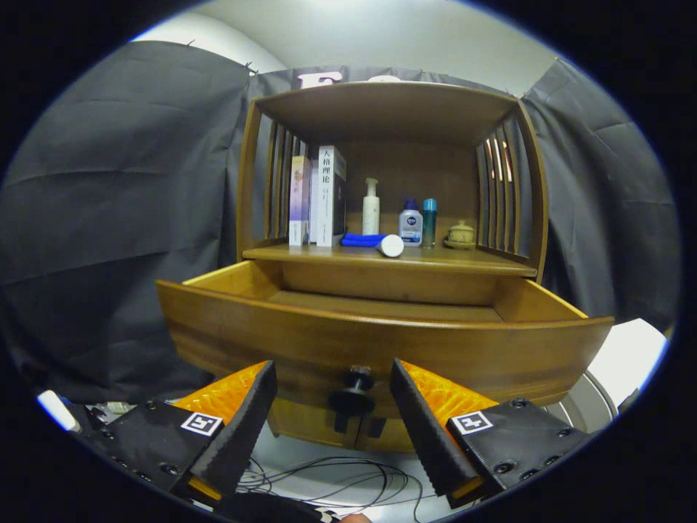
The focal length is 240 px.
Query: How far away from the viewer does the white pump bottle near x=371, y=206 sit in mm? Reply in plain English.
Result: The depth is 596 mm.
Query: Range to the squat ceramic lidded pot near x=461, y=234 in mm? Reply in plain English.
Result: Looks like 565 mm.
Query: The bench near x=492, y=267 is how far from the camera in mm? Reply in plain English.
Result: Around 329 mm.
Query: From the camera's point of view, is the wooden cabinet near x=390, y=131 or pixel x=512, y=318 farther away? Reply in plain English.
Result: The wooden cabinet near x=390, y=131, I'd say.
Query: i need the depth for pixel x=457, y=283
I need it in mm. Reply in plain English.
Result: Roughly 452 mm from the viewpoint.
